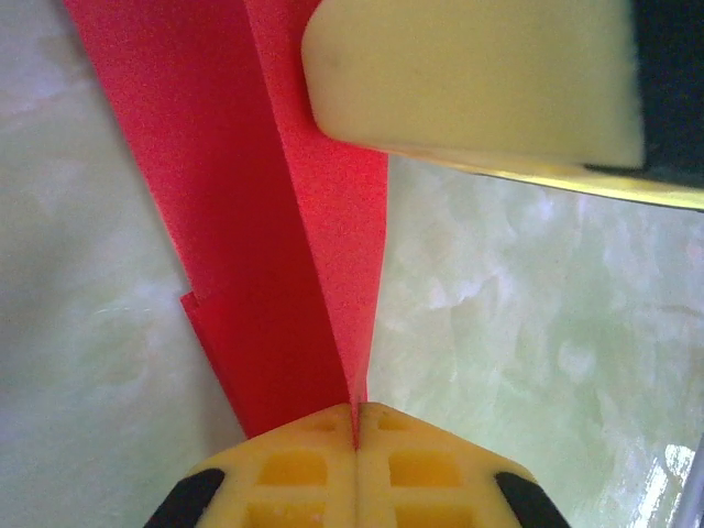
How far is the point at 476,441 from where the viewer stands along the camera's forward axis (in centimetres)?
12.2

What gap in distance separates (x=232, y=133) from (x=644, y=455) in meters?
0.211

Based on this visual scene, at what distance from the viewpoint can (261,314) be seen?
0.081 m

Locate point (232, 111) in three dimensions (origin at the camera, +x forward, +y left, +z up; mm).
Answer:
(73, 20, 26)

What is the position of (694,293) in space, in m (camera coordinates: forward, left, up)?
(0.231, -0.185, -0.016)

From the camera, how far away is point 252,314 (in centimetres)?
8.1

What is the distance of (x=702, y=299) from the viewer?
23.9cm

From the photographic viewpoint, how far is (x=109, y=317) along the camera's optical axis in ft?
0.234

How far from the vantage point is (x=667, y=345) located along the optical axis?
20.6 centimetres

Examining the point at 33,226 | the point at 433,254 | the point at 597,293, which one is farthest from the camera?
the point at 597,293

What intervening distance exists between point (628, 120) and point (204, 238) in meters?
0.065

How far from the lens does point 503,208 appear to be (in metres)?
0.136

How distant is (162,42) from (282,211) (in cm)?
3.3

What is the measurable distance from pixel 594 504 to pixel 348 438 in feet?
0.448

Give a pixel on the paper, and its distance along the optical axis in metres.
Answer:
(275, 220), 0.079 metres

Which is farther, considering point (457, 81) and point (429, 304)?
point (429, 304)

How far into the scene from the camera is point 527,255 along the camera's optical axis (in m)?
0.142

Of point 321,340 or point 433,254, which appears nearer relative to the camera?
point 321,340
